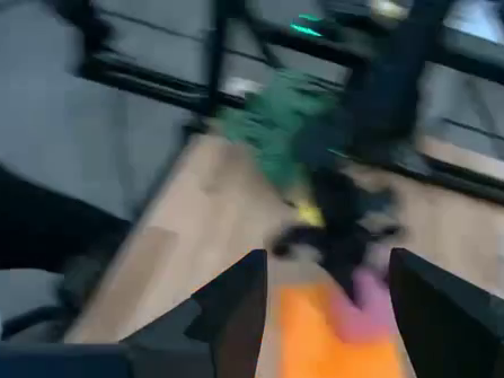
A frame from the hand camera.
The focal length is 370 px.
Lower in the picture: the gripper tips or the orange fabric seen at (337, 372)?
The orange fabric seen at (337, 372)

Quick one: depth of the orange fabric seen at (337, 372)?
Roughly 16.7 inches

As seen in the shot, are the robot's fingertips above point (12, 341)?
Yes

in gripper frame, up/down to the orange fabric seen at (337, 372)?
10.9 inches down

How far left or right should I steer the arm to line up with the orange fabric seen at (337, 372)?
1.4 inches right

